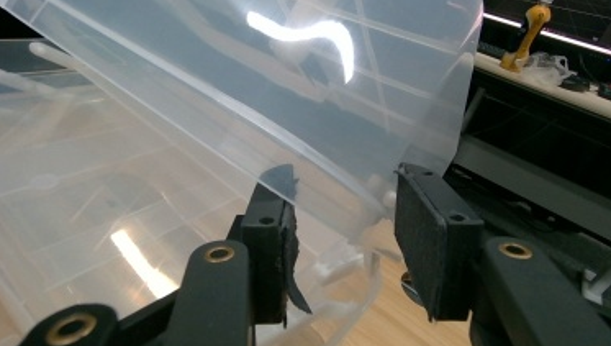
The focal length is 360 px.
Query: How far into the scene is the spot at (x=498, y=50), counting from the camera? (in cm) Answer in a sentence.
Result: From the lens, the spot at (x=498, y=50) is about 128.5 centimetres away.
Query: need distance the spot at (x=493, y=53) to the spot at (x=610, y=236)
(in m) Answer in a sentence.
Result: As the crow flies, the spot at (x=493, y=53) to the spot at (x=610, y=236) is 0.852 metres.
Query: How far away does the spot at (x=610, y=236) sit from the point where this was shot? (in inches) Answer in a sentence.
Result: The spot at (x=610, y=236) sits 52.5 inches from the camera.
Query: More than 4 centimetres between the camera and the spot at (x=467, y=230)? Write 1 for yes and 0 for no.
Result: 1
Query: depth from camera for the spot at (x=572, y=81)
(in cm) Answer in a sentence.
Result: The spot at (x=572, y=81) appears at a camera distance of 106.1 centimetres.
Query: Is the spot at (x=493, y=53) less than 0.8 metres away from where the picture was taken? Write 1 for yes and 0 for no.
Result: 0
